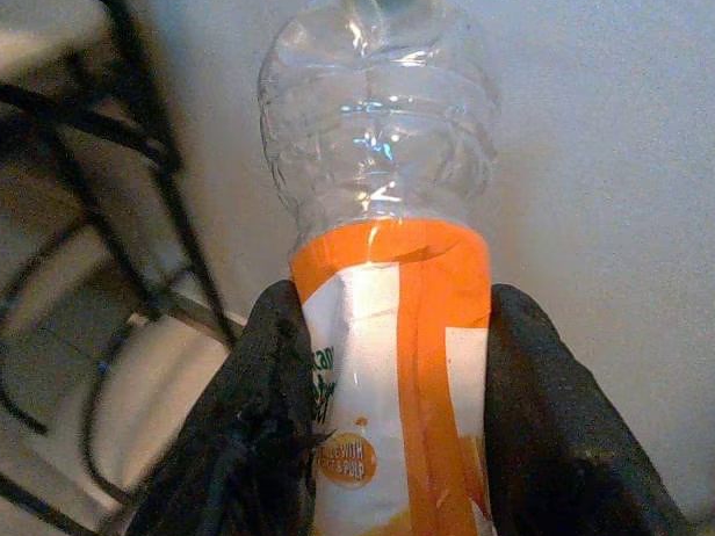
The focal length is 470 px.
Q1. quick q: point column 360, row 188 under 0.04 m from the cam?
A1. No

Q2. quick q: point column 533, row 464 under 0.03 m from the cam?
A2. No

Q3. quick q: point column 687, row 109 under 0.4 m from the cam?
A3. Yes

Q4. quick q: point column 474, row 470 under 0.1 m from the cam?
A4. Yes

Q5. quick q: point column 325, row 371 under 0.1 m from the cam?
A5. Yes

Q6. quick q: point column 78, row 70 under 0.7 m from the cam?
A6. Yes

